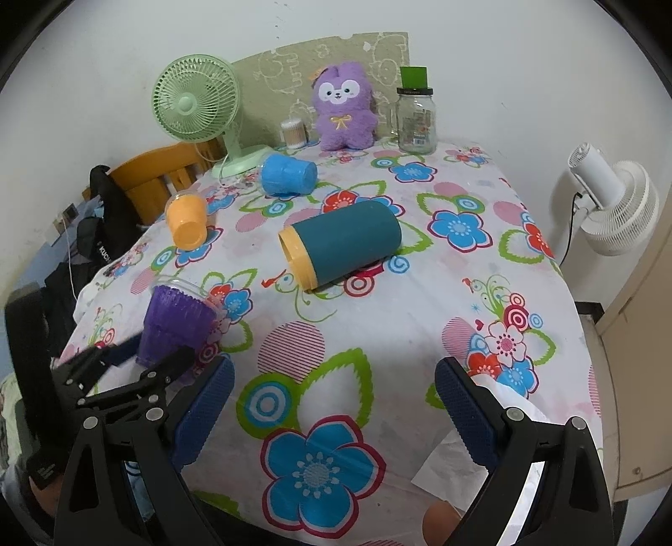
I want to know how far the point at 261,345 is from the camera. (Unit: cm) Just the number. 21.8
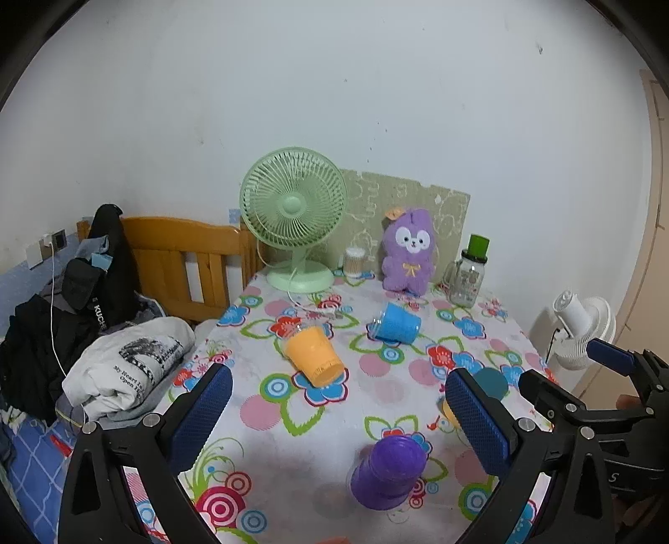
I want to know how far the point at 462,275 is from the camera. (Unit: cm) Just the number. 59.3
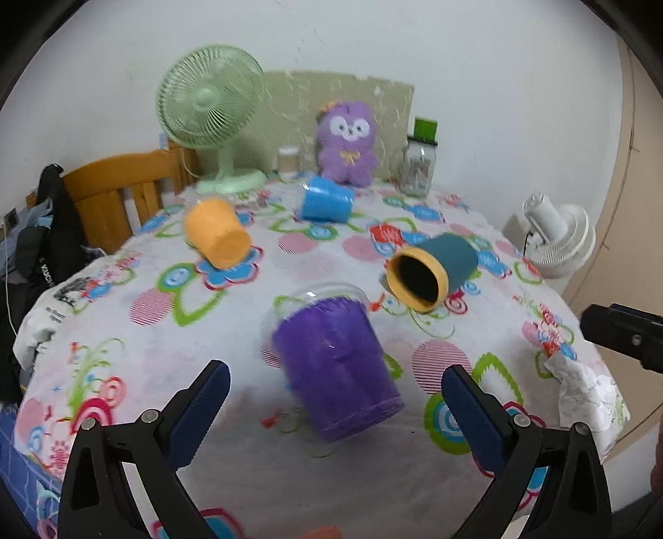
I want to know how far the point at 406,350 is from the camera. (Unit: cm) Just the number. 20.7
